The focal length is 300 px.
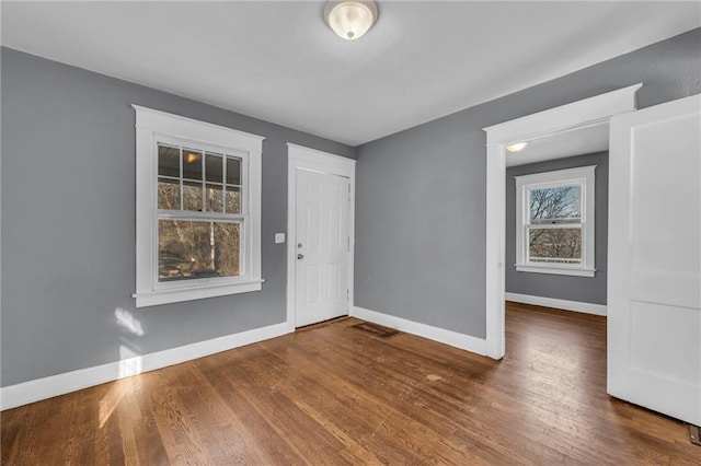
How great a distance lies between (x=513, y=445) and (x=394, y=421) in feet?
2.30

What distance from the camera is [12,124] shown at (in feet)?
7.23

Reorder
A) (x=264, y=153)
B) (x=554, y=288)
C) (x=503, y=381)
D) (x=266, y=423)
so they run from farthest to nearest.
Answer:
(x=554, y=288)
(x=264, y=153)
(x=503, y=381)
(x=266, y=423)

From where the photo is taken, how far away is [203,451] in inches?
67.9

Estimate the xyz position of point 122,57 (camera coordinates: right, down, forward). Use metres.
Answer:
(-1.77, -1.37, 2.33)

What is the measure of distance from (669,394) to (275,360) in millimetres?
3045

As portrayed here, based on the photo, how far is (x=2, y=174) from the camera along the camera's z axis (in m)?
2.17

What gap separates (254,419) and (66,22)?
114 inches

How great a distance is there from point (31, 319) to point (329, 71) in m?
3.02

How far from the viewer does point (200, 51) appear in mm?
2273

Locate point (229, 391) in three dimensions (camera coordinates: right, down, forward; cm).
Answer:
(-97, 126, 240)

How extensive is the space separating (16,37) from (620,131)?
436cm

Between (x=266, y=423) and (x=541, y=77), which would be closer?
(x=266, y=423)

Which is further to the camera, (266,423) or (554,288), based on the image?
(554,288)

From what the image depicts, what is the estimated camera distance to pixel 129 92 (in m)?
2.68

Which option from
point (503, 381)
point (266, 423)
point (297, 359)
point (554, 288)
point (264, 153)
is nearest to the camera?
point (266, 423)

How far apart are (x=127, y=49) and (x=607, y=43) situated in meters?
3.51

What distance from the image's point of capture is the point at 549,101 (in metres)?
2.69

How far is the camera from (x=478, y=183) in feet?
10.5

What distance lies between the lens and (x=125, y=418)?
2.04 meters

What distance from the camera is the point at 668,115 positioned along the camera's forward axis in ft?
6.61

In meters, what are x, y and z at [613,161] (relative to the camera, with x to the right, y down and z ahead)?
(1.99, -0.54, 2.26)

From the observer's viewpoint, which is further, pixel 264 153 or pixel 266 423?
pixel 264 153
